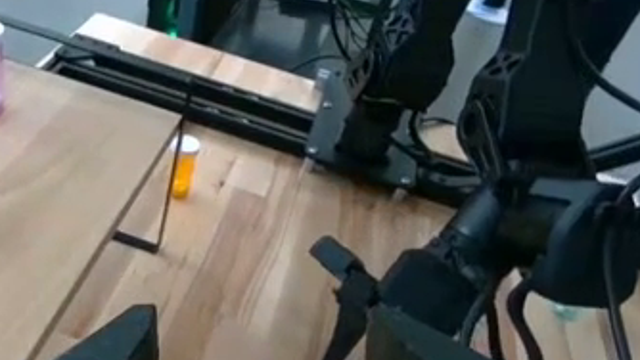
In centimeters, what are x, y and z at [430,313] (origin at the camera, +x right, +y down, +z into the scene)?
(7.5, 9.3, 44.3)

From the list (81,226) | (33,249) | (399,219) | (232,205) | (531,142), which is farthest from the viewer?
(399,219)

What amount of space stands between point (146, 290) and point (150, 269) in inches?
1.02

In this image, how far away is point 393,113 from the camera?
0.700 metres

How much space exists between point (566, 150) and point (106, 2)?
2555 millimetres

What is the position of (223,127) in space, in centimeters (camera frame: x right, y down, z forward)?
(-11.5, -6.2, 72.9)

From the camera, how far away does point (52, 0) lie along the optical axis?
2.529 metres

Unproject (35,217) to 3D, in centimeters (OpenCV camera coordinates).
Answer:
(-16.8, 2.1, 34.5)

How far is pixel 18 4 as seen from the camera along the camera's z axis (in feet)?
8.000

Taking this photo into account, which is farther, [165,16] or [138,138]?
[165,16]

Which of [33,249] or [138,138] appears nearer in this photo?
[33,249]

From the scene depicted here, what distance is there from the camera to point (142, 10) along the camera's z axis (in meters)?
2.684

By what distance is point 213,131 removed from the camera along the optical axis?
0.724m

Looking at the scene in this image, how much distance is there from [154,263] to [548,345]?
374mm

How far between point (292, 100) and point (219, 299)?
35.5 cm

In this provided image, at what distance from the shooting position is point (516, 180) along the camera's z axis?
1.461ft

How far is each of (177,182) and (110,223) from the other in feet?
0.844

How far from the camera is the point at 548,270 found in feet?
1.337

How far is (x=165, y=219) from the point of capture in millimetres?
586

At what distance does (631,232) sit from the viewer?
0.419 metres

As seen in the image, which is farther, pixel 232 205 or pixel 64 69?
pixel 64 69

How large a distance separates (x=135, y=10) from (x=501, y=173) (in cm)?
251.4

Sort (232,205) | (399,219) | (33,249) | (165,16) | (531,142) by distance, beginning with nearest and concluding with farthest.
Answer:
(33,249), (531,142), (232,205), (399,219), (165,16)
